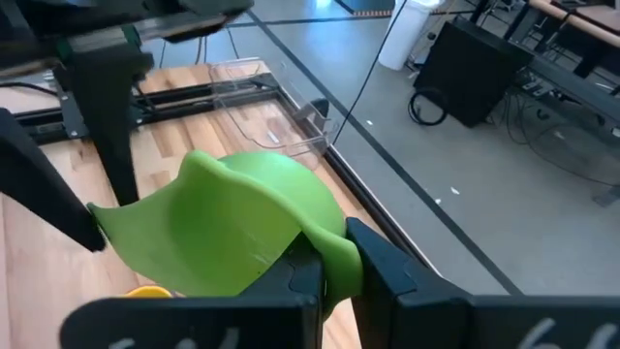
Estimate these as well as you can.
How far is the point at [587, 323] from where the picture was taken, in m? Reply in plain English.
The estimated depth of the point at [587, 323] from the camera is 0.036 m.
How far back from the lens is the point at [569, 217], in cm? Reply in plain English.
From the viewpoint of this photo, the point at [569, 217] is 198.4 cm away.
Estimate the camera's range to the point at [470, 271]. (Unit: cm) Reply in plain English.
From the viewpoint of this photo, the point at [470, 271] is 157.5 cm away.
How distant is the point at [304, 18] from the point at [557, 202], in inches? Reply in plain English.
The actual distance between the point at [557, 202] and the point at [304, 18] is close to 104.8 in.
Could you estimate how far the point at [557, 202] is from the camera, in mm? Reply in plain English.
In camera coordinates, the point at [557, 202] has a depth of 2057 mm.
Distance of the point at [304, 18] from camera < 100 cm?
no
